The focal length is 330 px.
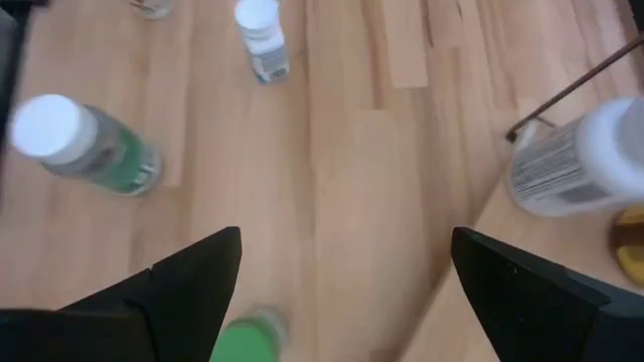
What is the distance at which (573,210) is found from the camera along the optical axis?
0.799 feet

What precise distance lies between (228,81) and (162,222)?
0.557 feet

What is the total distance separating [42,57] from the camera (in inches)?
14.92

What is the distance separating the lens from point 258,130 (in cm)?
35.4

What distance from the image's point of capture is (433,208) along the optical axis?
1.085 ft

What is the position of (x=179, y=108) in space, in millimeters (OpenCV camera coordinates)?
(-156, -84, 361)

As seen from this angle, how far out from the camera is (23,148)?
0.752ft

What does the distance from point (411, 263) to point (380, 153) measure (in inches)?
4.59

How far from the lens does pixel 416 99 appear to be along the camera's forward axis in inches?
14.20

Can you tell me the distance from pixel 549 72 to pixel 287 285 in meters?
0.37

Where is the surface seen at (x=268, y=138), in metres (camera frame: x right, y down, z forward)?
(-0.056, -0.049, 0.351)

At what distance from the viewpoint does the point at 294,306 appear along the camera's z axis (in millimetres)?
309

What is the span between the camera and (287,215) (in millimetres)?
330

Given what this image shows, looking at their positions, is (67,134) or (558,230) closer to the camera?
(67,134)

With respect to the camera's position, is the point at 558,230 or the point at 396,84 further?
the point at 396,84

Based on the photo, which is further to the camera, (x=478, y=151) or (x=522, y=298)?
(x=478, y=151)

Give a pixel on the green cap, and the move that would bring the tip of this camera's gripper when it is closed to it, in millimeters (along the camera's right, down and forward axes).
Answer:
(247, 337), offset (-59, 83, 104)

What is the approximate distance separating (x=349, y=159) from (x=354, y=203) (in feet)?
0.16
